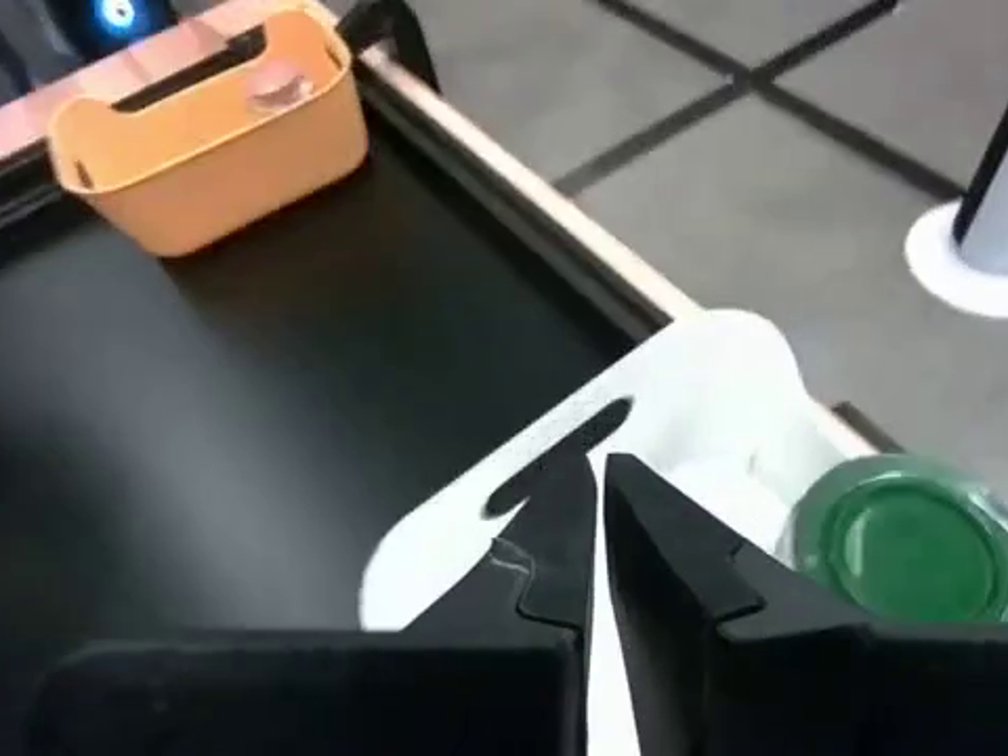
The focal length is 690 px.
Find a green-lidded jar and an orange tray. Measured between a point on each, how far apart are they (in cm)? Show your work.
Green-lidded jar: pixel (906, 536), depth ≈ 12.9 cm
Orange tray: pixel (185, 166), depth ≈ 34.0 cm
Offset across the image ≈ 28.2 cm
Depth offset = 34.0 - 12.9 = 21.1 cm
Total distance = sqrt(offset across the image^2 + depth offset^2) = sqrt(28.2^2 + 21.1^2) = 35.2 cm
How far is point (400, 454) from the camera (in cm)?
28.9
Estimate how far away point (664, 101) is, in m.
1.750
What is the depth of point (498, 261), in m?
0.346
